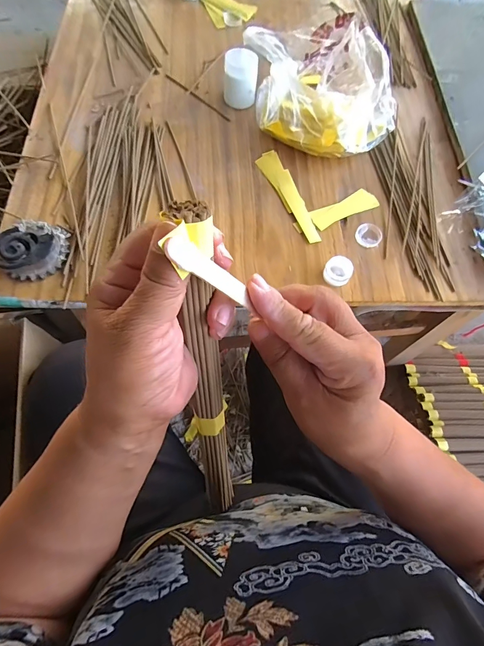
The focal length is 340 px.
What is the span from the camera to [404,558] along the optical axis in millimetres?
211

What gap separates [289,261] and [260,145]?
228mm

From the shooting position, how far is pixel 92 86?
23.93 inches

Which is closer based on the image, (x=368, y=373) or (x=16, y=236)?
(x=368, y=373)

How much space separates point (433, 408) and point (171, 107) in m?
0.77

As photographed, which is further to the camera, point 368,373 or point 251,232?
point 251,232

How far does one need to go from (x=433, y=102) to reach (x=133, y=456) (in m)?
0.77

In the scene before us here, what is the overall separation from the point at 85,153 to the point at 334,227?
1.316 ft

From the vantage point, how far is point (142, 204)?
0.52 m

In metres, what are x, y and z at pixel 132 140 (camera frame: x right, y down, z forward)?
(-0.175, -0.290, 0.559)

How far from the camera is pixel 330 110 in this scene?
0.50 meters

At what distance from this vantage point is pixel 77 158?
0.54m

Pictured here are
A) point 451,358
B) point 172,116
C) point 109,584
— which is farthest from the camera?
point 451,358

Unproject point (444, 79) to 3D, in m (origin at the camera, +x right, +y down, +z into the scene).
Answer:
(0.376, -0.449, 0.646)

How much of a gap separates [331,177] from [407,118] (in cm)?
20.6

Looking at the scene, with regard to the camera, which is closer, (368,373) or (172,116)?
(368,373)

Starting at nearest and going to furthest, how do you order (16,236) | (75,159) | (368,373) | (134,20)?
(368,373) → (16,236) → (75,159) → (134,20)

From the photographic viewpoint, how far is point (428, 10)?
0.75 meters

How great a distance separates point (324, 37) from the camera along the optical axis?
0.62 metres

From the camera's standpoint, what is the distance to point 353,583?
195 mm

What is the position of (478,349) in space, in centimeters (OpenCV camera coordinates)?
(62.1, 6.9, 89.7)

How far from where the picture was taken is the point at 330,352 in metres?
0.18

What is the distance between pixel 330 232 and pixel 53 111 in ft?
1.61
